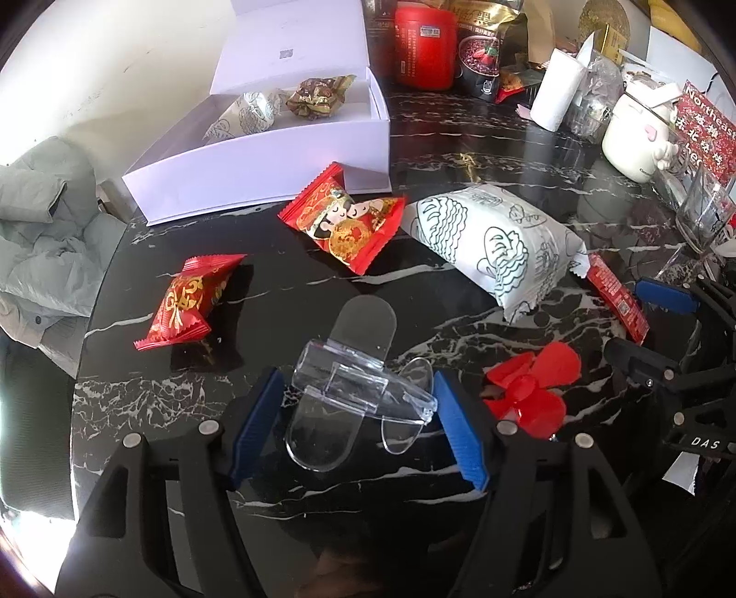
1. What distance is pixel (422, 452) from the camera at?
From the lens, pixel (422, 452) is about 0.11 m away.
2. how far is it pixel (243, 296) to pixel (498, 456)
distance from pixel (243, 296) to pixel (498, 456) is roughly 0.15 m
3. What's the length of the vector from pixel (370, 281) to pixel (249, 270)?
Measured in 3D, the distance from pixel (370, 281) to pixel (249, 270) is 0.08 m.
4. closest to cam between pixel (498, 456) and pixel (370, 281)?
Of pixel (498, 456) and pixel (370, 281), the camera is closer to pixel (498, 456).
